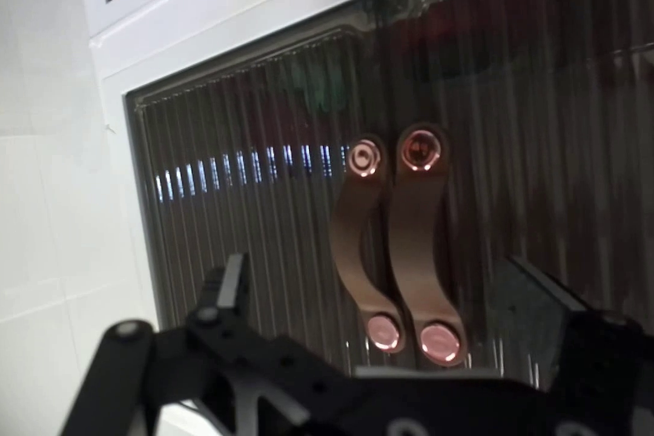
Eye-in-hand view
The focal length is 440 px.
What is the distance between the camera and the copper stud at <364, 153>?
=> Approximately 18.5 centimetres.
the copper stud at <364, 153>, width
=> Approximately 1.4 centimetres.
